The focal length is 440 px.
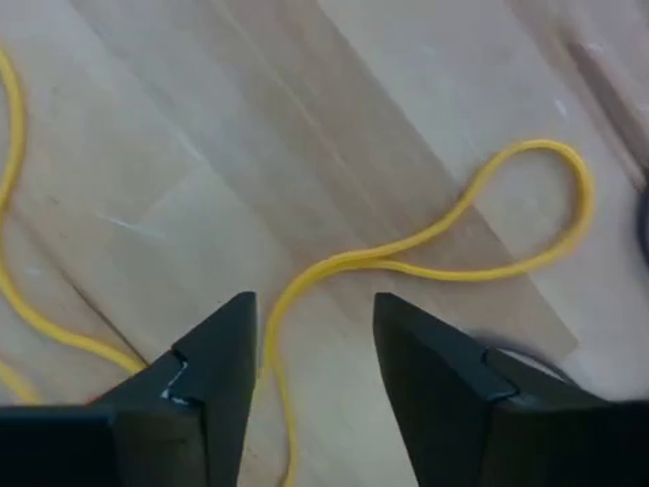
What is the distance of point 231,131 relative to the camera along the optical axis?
10.7 centimetres

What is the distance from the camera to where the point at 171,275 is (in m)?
0.114

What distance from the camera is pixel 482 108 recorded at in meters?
0.110

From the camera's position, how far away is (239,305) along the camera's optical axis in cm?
9.5

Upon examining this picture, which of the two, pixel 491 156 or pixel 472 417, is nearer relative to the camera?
pixel 472 417

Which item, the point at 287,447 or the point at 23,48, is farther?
the point at 287,447

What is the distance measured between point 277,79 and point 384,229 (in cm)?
4.6

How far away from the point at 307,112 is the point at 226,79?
21 millimetres

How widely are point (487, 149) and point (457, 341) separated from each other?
5.3 cm

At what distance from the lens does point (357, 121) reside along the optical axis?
0.109 m

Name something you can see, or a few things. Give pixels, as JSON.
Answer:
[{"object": "yellow rubber band", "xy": [434, 244]}]

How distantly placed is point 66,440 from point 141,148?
87 millimetres

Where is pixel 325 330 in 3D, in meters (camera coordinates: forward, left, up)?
(0.121, 0.000, -0.024)

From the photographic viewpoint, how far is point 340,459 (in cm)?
13.0

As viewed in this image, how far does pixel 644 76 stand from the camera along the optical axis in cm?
11.0

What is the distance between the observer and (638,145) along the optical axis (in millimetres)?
114

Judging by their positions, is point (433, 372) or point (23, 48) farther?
point (23, 48)

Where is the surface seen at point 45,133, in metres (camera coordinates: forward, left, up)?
(0.104, 0.070, 0.028)
